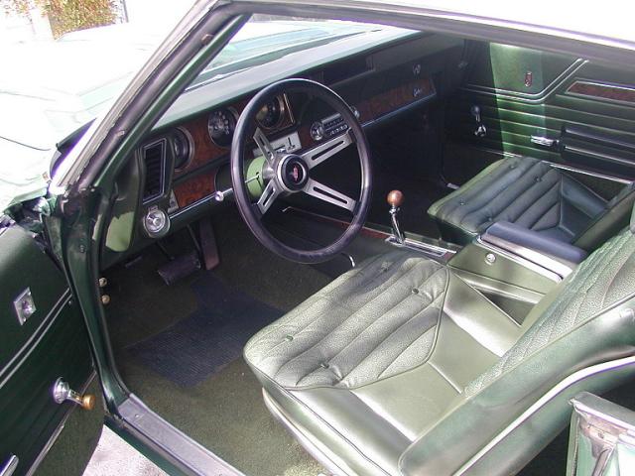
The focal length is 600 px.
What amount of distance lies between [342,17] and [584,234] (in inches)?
52.5

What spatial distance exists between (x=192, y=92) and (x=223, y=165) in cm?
27

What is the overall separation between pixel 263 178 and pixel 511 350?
3.46 feet

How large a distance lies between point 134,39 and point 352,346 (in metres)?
1.47

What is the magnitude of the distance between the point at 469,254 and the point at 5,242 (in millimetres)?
1411

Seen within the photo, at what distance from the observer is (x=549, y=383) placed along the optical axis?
93 cm

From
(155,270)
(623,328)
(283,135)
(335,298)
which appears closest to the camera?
(623,328)

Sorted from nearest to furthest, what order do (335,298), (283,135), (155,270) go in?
(335,298), (283,135), (155,270)

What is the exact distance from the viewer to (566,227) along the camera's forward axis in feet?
8.15

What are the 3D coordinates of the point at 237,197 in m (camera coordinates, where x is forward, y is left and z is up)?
(1.79, 0.24, 0.12)

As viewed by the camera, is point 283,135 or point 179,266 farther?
point 179,266

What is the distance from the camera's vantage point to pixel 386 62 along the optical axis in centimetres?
260

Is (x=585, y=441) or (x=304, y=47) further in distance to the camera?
(x=304, y=47)

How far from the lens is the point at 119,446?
2191 mm

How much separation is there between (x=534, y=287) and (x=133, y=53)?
1609 mm

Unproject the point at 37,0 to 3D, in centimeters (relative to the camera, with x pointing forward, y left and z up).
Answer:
(720, 335, 284)

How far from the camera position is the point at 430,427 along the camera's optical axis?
1.14 meters

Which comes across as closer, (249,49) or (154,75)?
(154,75)

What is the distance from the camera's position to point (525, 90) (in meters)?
2.89

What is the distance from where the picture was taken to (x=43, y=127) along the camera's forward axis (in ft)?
5.75

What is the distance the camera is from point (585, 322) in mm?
878

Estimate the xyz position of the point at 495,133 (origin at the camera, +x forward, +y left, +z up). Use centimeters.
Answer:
(312, -92, 54)

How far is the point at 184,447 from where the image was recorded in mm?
1763
